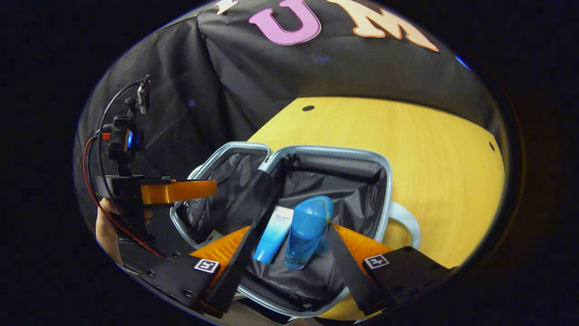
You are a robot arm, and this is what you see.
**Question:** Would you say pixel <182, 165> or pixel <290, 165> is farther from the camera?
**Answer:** Pixel <182, 165>.

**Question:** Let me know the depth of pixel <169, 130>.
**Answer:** 69.1 cm.

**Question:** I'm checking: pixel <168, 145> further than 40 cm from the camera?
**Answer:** Yes.

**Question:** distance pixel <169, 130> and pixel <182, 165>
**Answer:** 33.2 cm.

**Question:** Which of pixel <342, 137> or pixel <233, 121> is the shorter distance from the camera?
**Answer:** Pixel <342, 137>.

